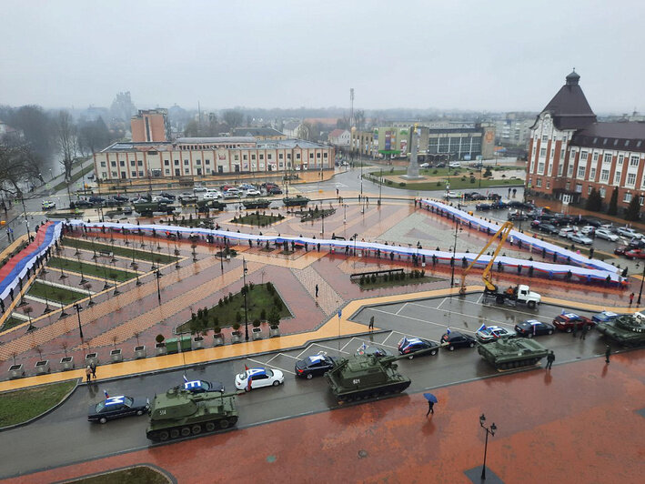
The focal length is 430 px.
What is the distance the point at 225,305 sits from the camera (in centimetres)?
3121

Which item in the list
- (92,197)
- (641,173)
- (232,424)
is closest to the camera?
(232,424)

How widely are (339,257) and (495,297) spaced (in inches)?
603

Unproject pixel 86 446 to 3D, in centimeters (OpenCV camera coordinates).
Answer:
(-995, 862, 1837)

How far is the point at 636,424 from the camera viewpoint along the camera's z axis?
64.0ft

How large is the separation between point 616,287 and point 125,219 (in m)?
54.9

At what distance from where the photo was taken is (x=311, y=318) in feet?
96.9

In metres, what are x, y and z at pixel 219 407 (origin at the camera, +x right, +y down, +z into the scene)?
(-4.58, 7.35, 19.36)

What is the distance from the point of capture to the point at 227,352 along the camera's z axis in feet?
83.6

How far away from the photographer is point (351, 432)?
1900 centimetres

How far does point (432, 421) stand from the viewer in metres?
19.6

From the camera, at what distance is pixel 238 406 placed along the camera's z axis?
68.7 ft

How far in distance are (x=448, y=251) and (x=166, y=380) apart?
28.3 metres

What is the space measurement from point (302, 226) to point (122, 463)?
127 ft

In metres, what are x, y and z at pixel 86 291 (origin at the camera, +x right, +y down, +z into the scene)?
(-18.59, 3.91, 34.33)

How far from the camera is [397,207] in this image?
65.1 m

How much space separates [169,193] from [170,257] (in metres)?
38.7

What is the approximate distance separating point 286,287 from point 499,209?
136 ft

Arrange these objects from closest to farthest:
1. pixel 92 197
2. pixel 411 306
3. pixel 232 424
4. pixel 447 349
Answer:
pixel 232 424, pixel 447 349, pixel 411 306, pixel 92 197

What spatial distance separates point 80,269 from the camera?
38520mm

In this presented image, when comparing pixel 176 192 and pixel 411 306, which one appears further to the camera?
pixel 176 192

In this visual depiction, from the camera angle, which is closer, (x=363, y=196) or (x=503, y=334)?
(x=503, y=334)
